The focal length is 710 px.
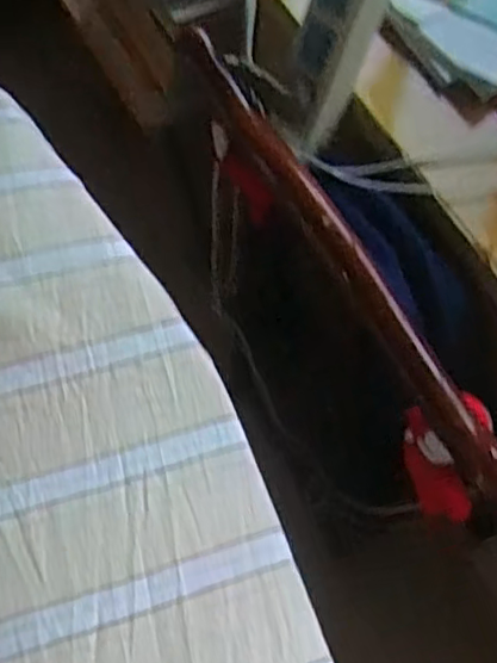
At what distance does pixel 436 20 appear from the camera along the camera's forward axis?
57.3 centimetres

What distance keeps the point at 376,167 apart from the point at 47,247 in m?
0.261

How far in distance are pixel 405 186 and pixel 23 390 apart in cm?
32.0

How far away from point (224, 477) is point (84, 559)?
0.102m

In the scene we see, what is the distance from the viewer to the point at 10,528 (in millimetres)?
436

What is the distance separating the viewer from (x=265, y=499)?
45.7 cm

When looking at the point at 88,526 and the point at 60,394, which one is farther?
the point at 60,394

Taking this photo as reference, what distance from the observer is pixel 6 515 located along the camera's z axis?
0.439 meters

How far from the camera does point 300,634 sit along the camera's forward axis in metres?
0.413

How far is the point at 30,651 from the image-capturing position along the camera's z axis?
0.394m

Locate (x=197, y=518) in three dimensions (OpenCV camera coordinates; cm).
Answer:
(-3.3, 11.9, 44.4)

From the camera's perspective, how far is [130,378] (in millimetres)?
496

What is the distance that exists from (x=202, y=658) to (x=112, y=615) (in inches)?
2.29

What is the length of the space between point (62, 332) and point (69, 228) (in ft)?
0.299

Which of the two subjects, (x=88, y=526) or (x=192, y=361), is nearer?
(x=88, y=526)

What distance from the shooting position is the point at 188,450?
1.541 feet

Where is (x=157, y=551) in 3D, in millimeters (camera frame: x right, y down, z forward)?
(-56, 136, 429)

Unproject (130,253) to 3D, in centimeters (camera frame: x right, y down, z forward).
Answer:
(-9.0, -5.8, 54.5)

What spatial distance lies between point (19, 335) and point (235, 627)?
0.251 m

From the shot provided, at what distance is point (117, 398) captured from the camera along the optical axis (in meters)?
0.487
